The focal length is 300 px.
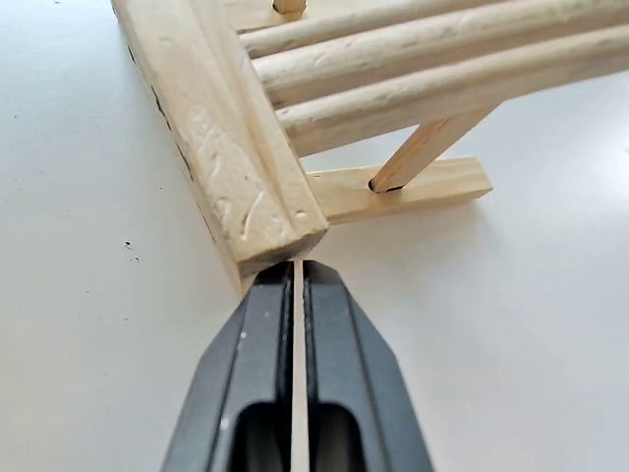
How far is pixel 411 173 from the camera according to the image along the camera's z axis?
185 millimetres

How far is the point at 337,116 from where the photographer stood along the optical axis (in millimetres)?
88

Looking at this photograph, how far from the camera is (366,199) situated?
20.1 cm

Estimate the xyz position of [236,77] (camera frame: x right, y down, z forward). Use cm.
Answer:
(-2.0, -4.8, 8.2)

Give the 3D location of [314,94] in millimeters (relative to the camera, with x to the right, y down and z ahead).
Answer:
(2, -46, 87)

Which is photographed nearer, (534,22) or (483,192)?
(534,22)

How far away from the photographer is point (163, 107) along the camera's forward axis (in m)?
0.081

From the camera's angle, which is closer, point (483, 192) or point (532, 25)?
point (532, 25)

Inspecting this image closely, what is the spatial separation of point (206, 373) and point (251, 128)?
2.42 inches

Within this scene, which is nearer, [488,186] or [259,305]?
[259,305]

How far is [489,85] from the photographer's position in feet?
0.330

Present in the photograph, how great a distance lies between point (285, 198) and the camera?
3.11 inches

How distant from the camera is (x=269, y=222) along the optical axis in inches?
3.05

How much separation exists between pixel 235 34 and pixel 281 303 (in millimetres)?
76

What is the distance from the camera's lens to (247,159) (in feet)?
0.260

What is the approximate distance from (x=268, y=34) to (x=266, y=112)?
31 millimetres

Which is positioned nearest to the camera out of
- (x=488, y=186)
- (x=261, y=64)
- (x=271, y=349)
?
(x=271, y=349)

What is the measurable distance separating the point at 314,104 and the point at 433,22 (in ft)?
0.156

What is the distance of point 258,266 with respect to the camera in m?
0.084

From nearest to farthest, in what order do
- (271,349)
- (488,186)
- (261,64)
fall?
(271,349) < (261,64) < (488,186)

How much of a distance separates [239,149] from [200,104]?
16 mm

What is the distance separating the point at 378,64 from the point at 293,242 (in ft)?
0.197

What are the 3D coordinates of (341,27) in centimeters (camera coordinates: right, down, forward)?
(1.0, -6.8, 9.1)
